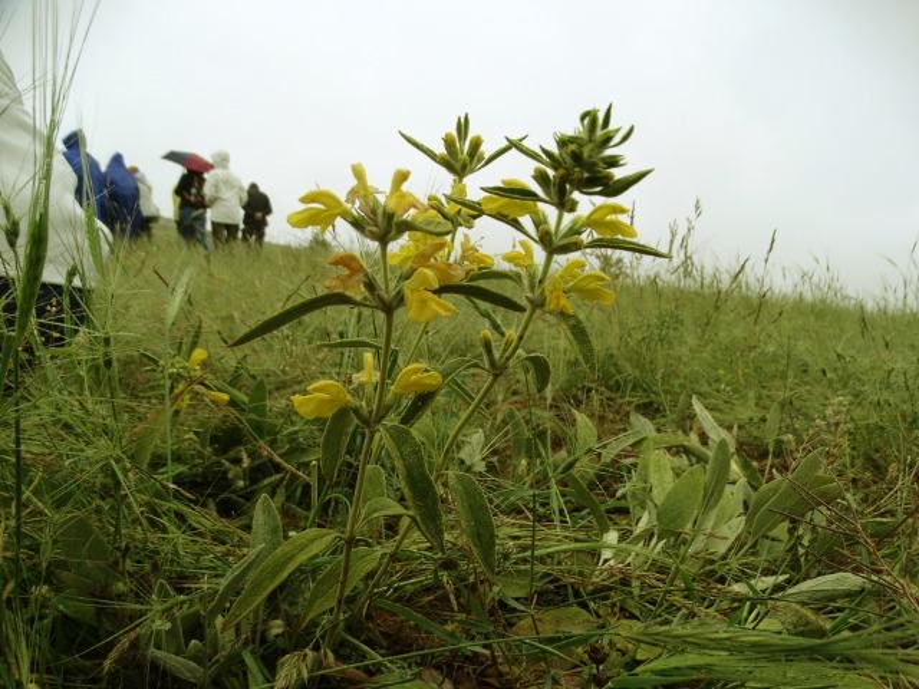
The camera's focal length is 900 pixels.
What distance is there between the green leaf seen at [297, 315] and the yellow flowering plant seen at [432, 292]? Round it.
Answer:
about 4 inches
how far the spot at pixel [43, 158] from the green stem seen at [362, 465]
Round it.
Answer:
about 13 inches
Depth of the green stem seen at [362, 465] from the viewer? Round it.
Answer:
about 25 inches
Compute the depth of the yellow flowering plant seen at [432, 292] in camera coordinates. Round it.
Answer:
about 26 inches
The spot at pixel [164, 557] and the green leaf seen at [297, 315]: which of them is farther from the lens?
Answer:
the spot at pixel [164, 557]
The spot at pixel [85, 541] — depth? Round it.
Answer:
about 28 inches
